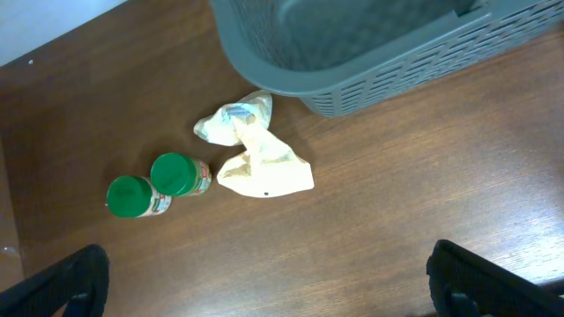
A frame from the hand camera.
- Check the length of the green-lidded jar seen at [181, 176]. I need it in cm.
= 9.2
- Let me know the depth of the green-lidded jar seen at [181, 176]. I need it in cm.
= 43.0
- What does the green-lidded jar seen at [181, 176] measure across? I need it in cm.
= 6.3
